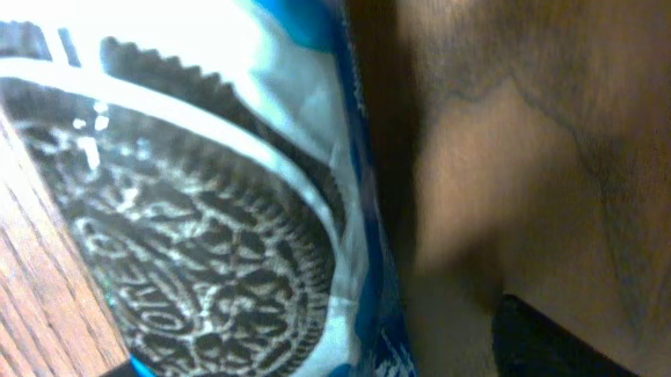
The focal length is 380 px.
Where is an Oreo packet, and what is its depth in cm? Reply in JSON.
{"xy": [181, 100], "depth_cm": 4.0}
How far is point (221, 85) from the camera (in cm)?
4.0
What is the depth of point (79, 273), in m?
0.096
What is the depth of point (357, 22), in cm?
7.1
